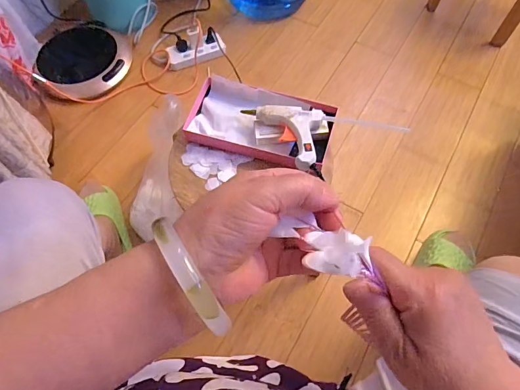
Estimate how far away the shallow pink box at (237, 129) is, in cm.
57.8
